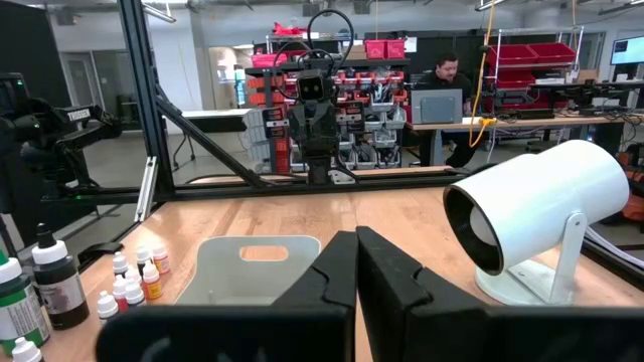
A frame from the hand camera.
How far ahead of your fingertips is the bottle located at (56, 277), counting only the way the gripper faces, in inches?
Something like 7.5 inches.

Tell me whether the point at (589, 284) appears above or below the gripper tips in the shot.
In the shot, the point at (589, 284) is below the gripper tips.

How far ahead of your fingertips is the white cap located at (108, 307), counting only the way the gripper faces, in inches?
Something like 7.1 inches.

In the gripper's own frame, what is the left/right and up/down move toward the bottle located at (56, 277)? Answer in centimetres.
It's 29.3 centimetres left and 15.7 centimetres down in the gripper's frame.

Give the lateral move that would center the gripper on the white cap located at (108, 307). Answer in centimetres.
Just about 23.8 centimetres left.

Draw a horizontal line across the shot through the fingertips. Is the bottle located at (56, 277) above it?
No.

